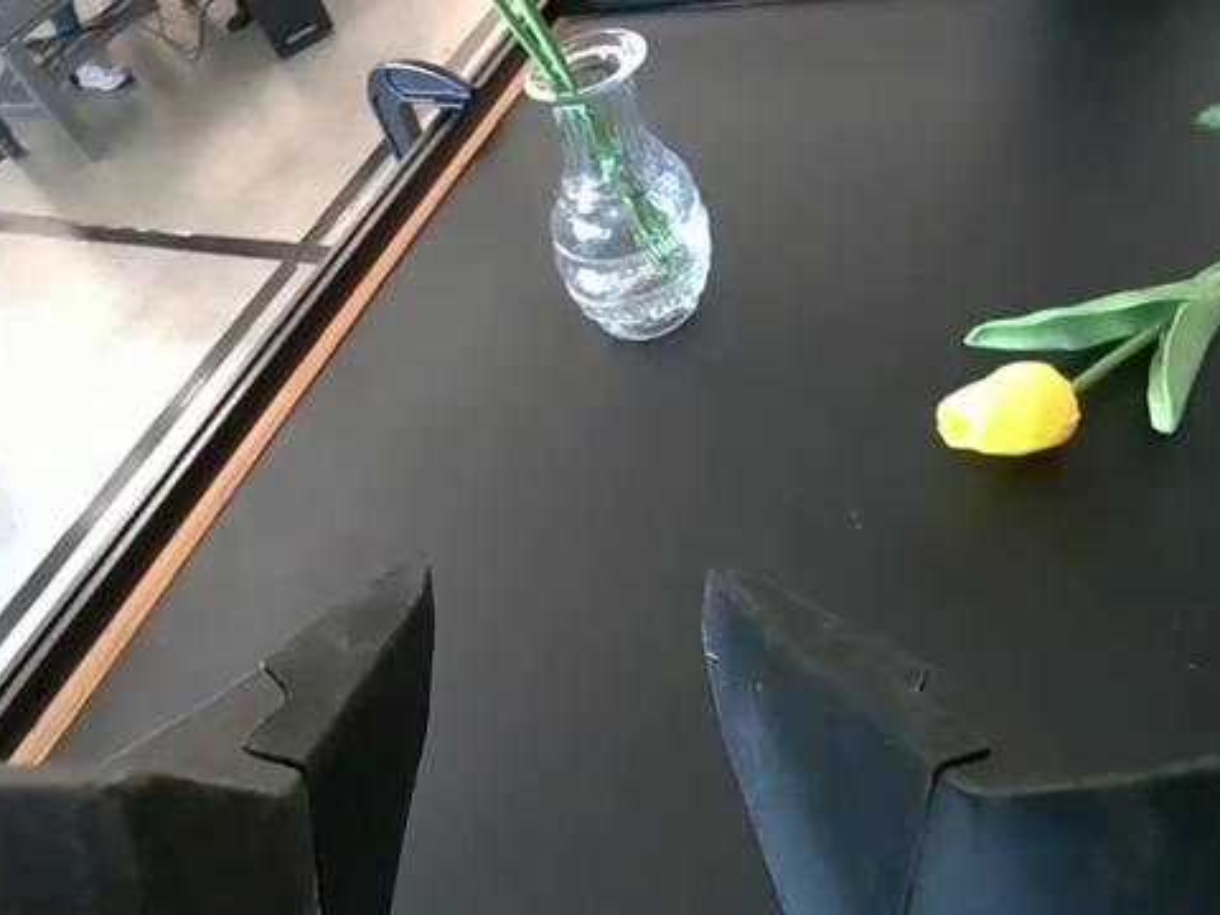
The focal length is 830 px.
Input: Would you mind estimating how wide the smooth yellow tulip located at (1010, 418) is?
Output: 3.1cm
